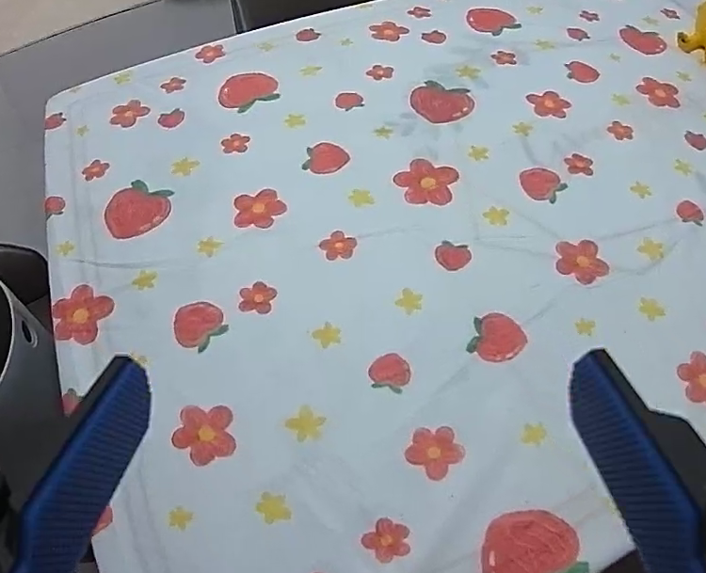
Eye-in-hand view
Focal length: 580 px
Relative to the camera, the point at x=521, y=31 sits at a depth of 76.6 cm.
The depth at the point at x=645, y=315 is 49.7 cm.
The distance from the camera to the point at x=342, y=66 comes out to 72.7 cm.
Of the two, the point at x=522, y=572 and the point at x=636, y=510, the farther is the point at x=522, y=572.
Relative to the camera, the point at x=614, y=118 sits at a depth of 65.5 cm.
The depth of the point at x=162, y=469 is 44.0 cm.
